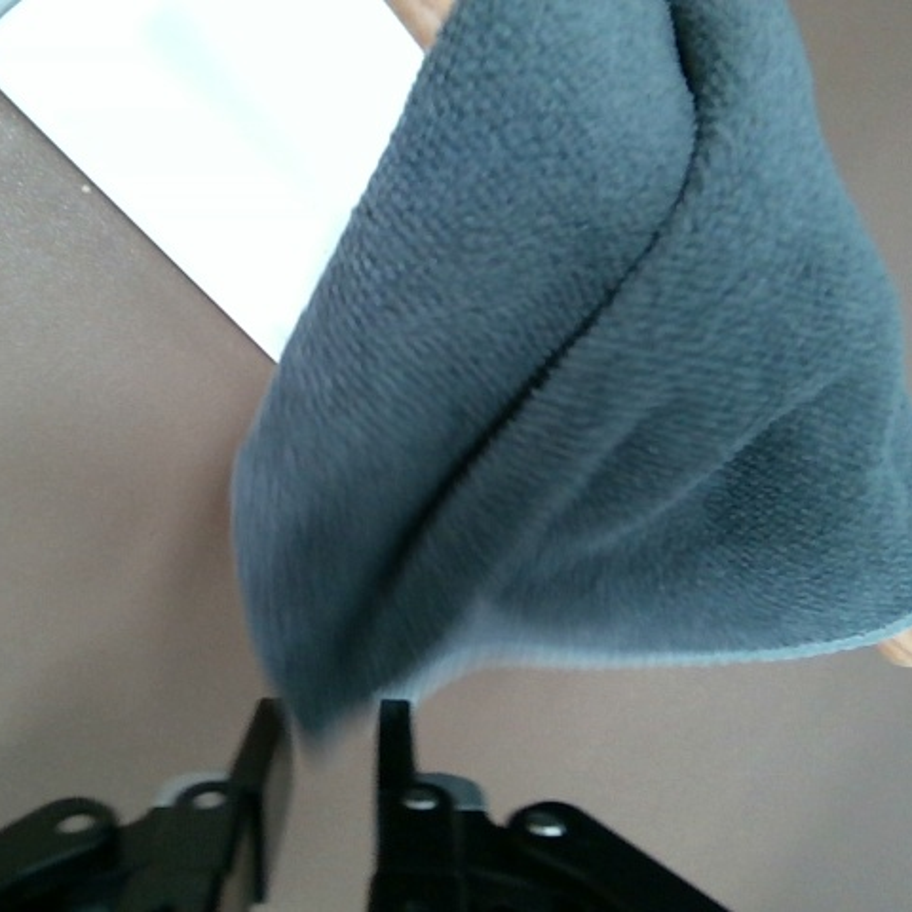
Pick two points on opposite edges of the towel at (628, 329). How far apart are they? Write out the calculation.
Physical size ≈ 10.1 cm
Endpoints: (270, 387), (891, 287)
Apparent size = sqrt((891 - 270)^2 + (387 - 287)^2) = 629 px
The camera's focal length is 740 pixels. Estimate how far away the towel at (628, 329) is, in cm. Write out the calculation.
Distance from the camera = focal length * physical size / apparent size = 740 * 10.1 / 629 = 11.9 cm
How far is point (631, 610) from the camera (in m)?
0.150
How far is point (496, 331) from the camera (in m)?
0.116
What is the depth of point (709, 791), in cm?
31.0
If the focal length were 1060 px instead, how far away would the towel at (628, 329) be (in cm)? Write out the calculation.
Distance from the camera = focal length * physical size / apparent size = 1060 * 10.1 / 629 = 17.0 cm
